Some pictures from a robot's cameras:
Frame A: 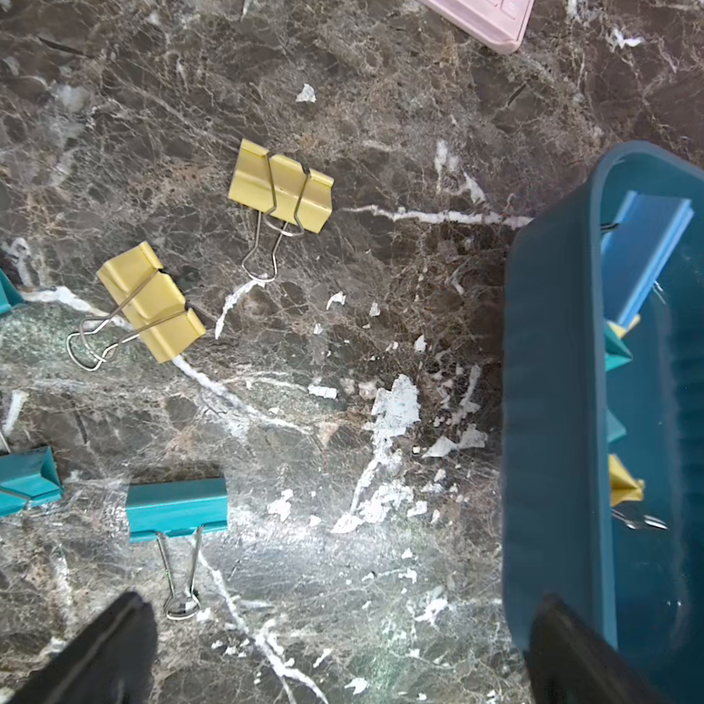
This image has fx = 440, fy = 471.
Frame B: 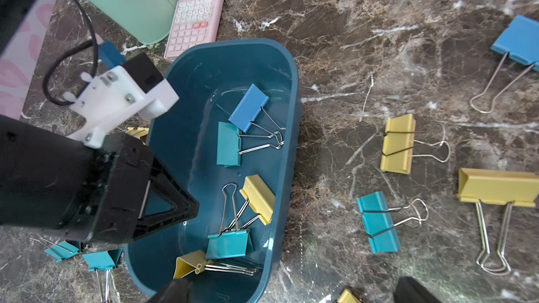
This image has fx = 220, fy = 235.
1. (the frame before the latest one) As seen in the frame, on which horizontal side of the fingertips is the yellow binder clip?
left
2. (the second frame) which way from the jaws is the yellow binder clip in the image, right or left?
right
